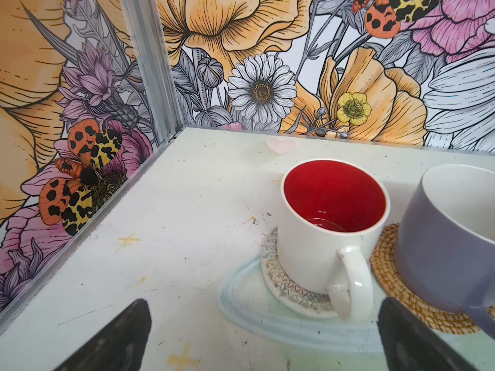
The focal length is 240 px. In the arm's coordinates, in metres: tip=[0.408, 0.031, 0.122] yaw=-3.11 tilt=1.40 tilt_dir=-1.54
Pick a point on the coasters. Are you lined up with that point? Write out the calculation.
Coasters: at (286, 289)
Spot straight below the gripper: below the picture
Error right in the picture ≈ 0.020 m
Error up in the picture ≈ 0.067 m
Picture right, in the arm's axes = (cos(yaw), sin(yaw)) = (cos(-3.11), sin(-3.11)) = (-1.000, -0.032)
Picture up, in the arm's axes = (-sin(yaw), cos(yaw)) = (0.032, -1.000)
Move = error right · picture right + error up · picture up = 0.020 · (-1.000, -0.032) + 0.067 · (0.032, -1.000) = (-0.018, -0.068) m
Goal = tip + move = (0.408, 0.031) + (-0.018, -0.068) = (0.390, -0.037) m
Length of the move = √((-0.018)² + (-0.068)²) = 0.070 m
Lined up (within 0.02 m)? 0.070 ≥ 0.02, so no
